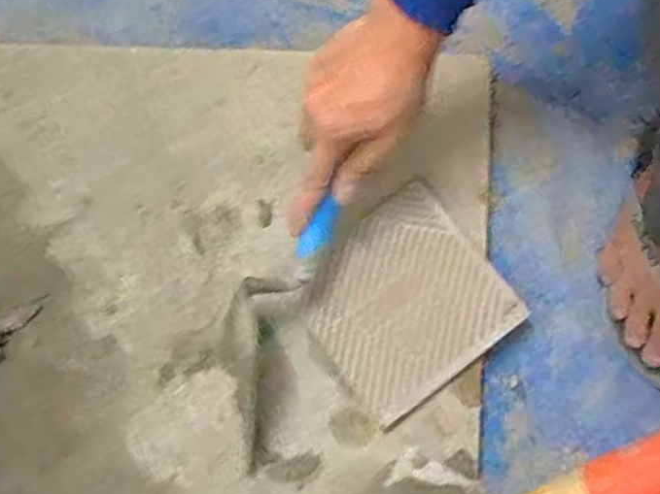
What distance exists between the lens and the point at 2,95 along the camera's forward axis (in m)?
0.68

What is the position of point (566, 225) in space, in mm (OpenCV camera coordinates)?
(202, -18, 570)

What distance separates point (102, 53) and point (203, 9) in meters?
0.11

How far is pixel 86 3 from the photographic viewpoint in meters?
0.72

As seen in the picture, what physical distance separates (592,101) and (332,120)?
269 millimetres

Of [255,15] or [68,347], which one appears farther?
[255,15]

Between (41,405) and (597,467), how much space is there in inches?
17.18

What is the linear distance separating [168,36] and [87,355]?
31.3 cm

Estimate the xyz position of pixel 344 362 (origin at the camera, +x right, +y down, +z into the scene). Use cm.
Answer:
(1.2, 9.2, 55.0)

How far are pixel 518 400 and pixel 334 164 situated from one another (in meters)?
0.24

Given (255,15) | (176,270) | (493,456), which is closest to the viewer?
(493,456)

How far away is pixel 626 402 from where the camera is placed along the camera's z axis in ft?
1.72

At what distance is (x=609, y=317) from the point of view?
0.54 m

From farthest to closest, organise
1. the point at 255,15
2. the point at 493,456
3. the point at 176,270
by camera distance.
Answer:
the point at 255,15, the point at 176,270, the point at 493,456

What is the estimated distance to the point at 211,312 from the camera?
583 millimetres

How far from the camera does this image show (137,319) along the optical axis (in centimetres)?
59.5

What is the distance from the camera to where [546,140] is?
60.5 centimetres

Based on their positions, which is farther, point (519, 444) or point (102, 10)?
point (102, 10)

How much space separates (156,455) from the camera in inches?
22.03

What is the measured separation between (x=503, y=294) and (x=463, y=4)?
22.6cm

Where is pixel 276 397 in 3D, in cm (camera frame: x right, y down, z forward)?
(-4.2, 12.1, 56.1)

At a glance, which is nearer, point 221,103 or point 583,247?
point 583,247

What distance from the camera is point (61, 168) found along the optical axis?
64.3 centimetres
